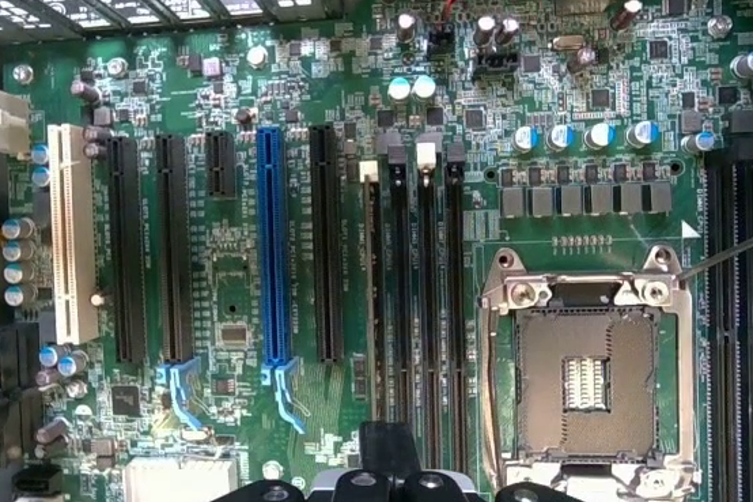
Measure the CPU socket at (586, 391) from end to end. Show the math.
Physical span ≈ 5.8 cm
Edges: (586, 308), (586, 460)
Span in the image = 460 − 308 = 152 px
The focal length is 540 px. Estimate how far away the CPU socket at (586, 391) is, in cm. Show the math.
Distance = focal length × physical span ÷ span in the image = 540 × 5.8 ÷ 152 = 20.6 cm
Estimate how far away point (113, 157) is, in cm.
20.9
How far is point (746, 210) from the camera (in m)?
0.188
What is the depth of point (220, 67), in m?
0.213
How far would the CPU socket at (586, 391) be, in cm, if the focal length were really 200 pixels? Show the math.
Distance = focal length × physical span ÷ span in the image = 200 × 5.8 ÷ 152 = 7.6 cm
